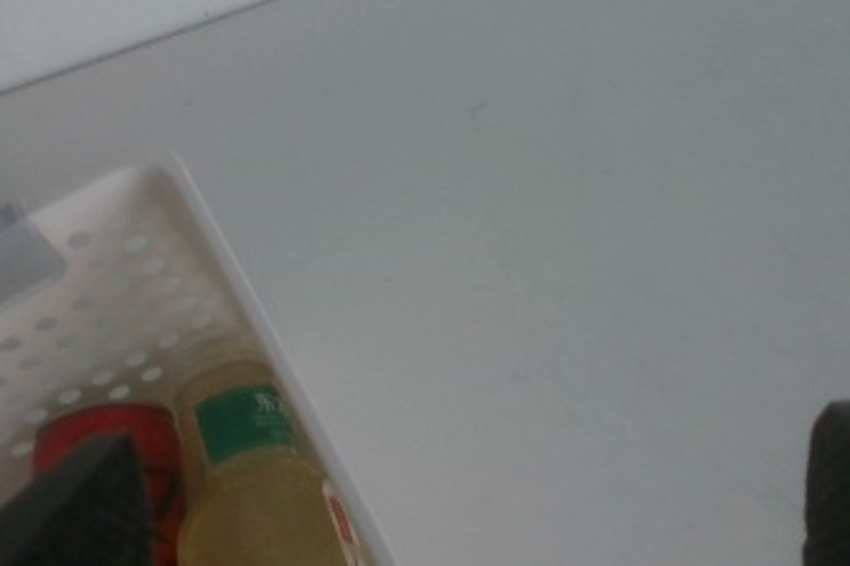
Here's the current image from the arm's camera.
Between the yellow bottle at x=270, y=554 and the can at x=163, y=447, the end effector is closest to the yellow bottle.
